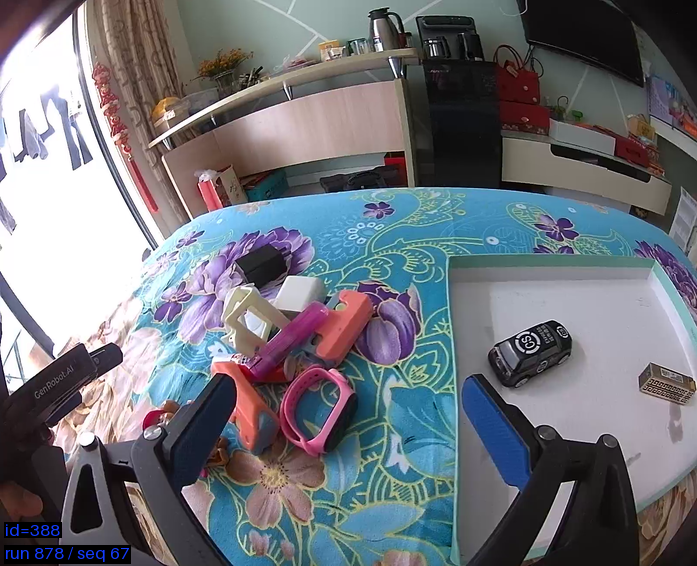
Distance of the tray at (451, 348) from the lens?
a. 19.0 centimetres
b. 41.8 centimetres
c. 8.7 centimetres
a. 19.0 centimetres
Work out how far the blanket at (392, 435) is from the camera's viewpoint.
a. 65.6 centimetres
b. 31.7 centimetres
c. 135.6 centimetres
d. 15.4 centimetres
d. 15.4 centimetres
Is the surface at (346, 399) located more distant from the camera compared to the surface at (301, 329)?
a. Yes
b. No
b. No
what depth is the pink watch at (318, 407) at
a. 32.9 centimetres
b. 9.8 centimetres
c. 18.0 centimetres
c. 18.0 centimetres
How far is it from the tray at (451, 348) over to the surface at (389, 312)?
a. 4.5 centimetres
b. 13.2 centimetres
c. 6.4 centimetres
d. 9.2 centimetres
c. 6.4 centimetres
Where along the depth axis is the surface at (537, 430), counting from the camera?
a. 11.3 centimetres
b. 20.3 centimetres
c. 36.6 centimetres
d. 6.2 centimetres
d. 6.2 centimetres
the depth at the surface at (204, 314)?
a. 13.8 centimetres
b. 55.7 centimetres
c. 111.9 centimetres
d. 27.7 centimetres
d. 27.7 centimetres
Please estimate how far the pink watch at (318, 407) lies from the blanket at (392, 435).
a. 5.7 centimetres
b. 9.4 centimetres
a. 5.7 centimetres
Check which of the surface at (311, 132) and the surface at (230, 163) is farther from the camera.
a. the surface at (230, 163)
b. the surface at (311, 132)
a. the surface at (230, 163)
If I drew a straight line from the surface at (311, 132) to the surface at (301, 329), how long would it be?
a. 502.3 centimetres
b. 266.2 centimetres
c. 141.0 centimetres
c. 141.0 centimetres
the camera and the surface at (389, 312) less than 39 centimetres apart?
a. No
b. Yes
b. Yes
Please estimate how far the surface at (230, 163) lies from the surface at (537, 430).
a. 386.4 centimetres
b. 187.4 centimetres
b. 187.4 centimetres
